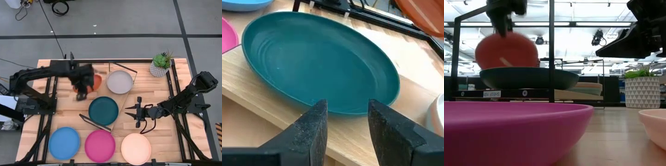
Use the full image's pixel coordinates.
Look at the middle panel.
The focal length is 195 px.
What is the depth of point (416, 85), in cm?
32.3
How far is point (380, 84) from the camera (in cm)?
27.6
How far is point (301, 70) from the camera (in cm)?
24.9
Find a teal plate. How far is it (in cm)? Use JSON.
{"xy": [321, 60], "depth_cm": 28.5}
